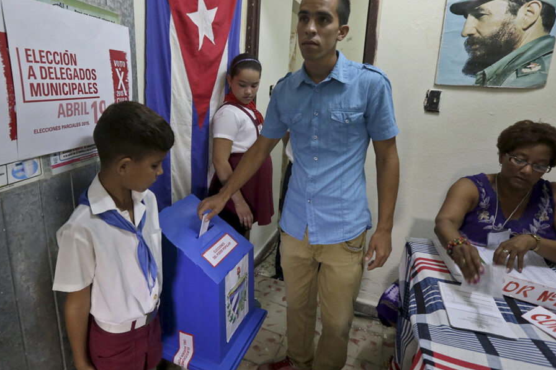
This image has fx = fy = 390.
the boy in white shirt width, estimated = 0.32 meters.
